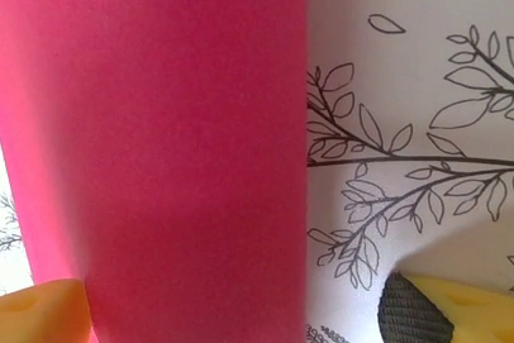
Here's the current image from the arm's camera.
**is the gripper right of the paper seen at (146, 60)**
yep

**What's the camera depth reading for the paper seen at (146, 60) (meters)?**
0.071 m

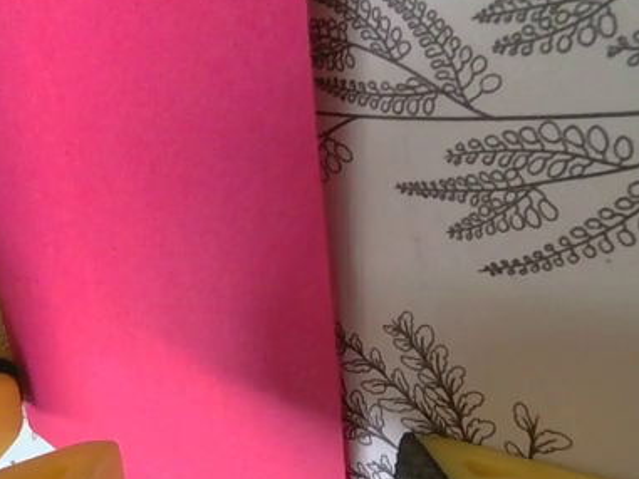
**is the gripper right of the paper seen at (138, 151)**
yep

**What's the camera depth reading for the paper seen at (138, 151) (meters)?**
0.105 m

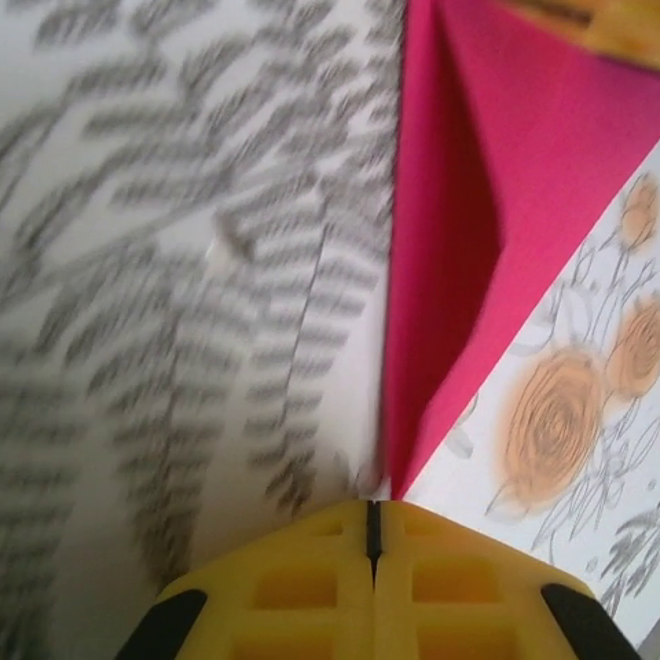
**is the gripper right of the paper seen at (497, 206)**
nope

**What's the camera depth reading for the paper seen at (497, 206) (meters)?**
0.100 m

